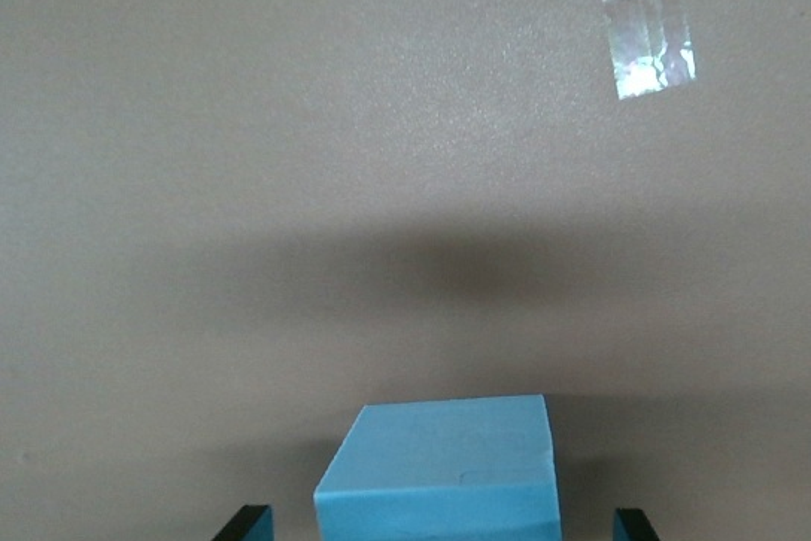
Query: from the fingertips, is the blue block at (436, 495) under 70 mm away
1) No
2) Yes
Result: 2
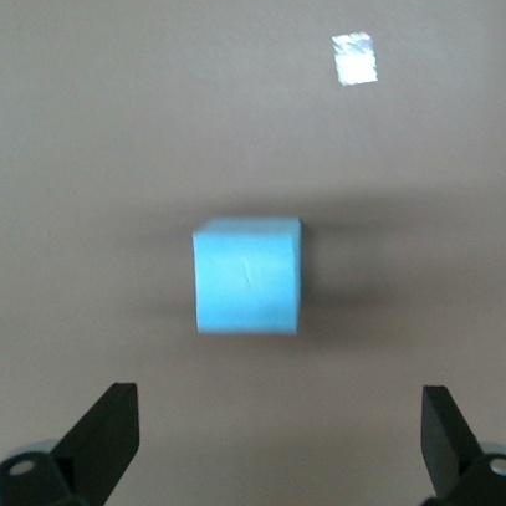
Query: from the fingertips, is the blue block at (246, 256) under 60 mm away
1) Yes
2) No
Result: 2
